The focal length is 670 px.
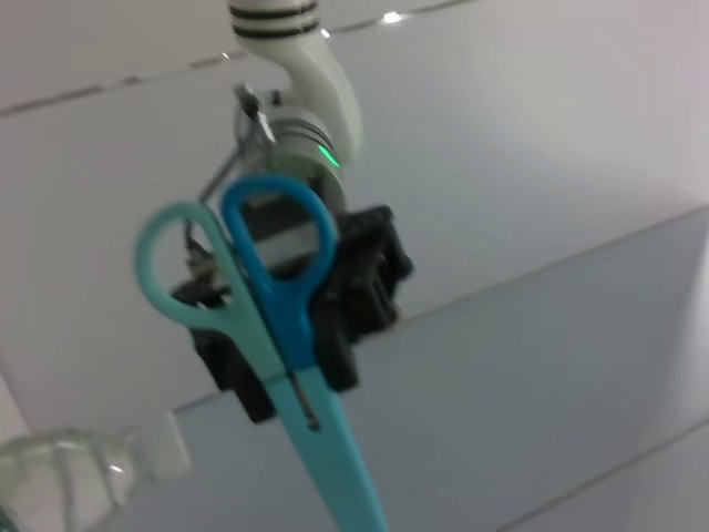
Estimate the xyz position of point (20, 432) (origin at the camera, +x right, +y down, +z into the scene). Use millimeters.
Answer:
(-381, 185, 757)

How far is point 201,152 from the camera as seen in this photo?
2.544 ft

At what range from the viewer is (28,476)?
0.312 meters

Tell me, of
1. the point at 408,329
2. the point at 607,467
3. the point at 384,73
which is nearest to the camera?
the point at 607,467

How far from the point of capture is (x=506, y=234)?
976 millimetres

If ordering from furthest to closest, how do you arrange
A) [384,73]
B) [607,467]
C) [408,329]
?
[408,329] → [384,73] → [607,467]

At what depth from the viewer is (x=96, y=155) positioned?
0.736m

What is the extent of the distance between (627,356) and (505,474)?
245 millimetres

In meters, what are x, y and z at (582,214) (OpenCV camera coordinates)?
(0.331, -0.080, 1.015)

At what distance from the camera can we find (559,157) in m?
0.961

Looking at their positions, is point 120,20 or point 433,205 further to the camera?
point 433,205

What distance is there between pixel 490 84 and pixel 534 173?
15.1 centimetres

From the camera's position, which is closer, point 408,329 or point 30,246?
point 30,246

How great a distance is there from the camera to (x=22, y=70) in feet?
2.234

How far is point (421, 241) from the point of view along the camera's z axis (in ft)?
3.039

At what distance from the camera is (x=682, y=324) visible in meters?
0.860

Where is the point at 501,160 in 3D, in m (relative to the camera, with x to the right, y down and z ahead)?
(0.191, -0.148, 0.927)

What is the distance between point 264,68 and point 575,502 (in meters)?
0.562

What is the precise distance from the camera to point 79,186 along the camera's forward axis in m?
0.740

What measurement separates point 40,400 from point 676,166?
95.7 centimetres

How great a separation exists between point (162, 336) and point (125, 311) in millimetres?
55

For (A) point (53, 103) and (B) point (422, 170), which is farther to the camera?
(B) point (422, 170)

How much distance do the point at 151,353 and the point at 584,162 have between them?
0.655 meters
